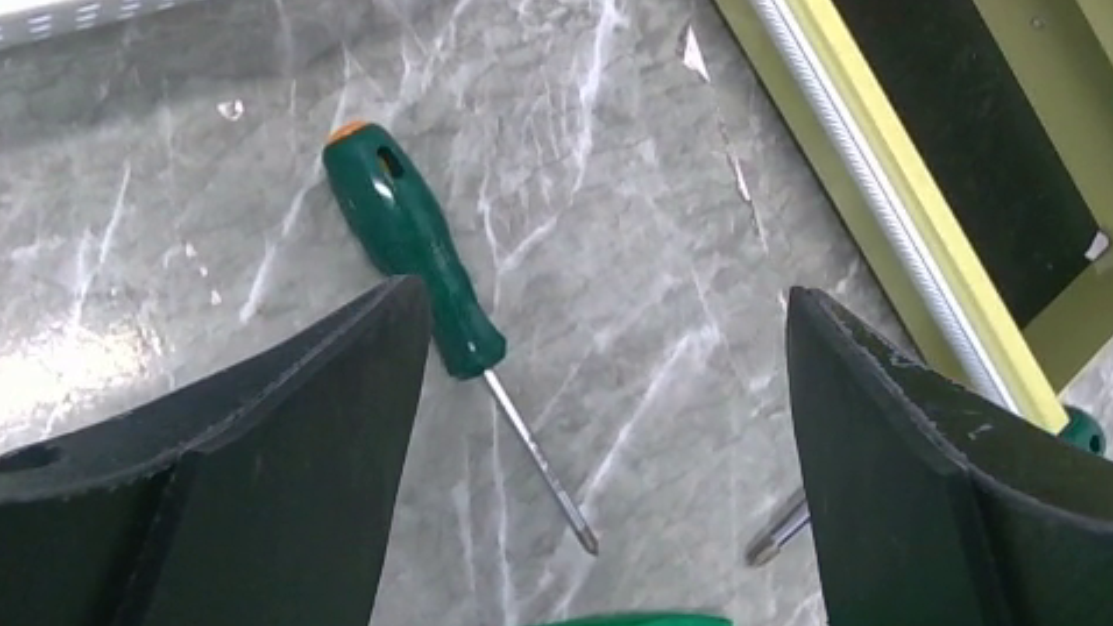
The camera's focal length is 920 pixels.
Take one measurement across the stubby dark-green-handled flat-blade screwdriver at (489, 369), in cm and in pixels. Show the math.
True size ≈ 16.3 cm
Edges: (341, 128), (597, 545)
Apparent size = √((597 - 341)² + (545 - 128)²) = 489 px
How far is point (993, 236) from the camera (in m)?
0.41
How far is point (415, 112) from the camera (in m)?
0.31
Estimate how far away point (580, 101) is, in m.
0.34
